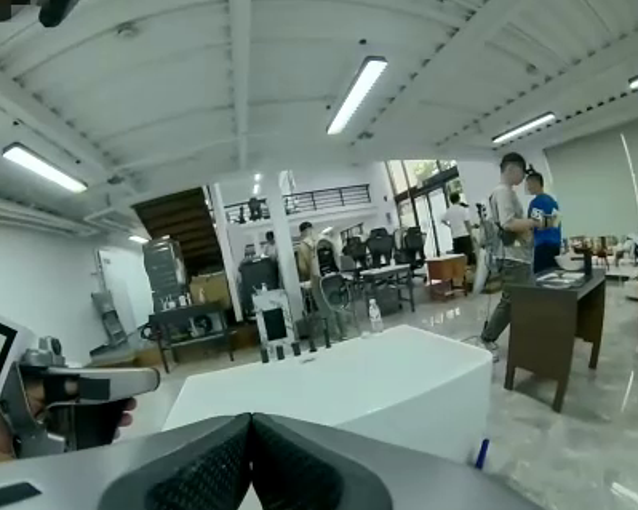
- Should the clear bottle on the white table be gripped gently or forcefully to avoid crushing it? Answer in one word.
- Gently
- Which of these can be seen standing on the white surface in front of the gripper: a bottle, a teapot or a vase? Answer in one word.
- Bottle
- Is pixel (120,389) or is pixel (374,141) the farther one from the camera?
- pixel (374,141)
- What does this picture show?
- A gripper faces a white table with a clear bottle on it, in a bright, white-ceilinged room where several people stand among desks and office chairs.
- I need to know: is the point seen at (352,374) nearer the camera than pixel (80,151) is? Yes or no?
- yes
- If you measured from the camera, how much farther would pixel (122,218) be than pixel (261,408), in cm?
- approx. 296 cm
